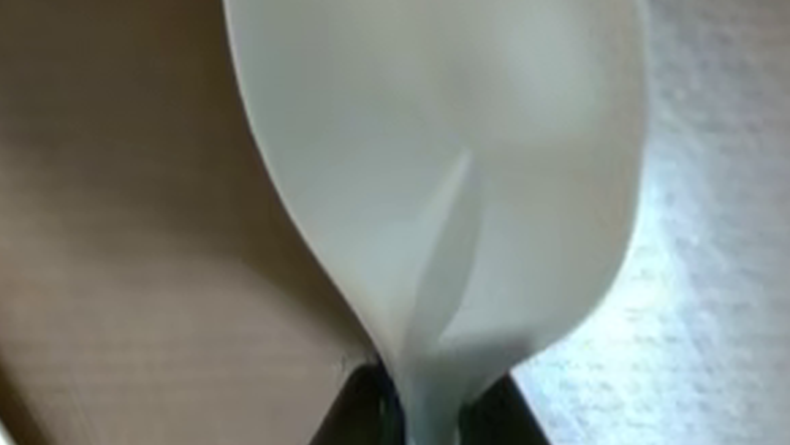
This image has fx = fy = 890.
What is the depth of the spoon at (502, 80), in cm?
8.3
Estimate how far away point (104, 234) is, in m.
0.094
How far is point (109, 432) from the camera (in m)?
0.110
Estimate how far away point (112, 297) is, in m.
0.098
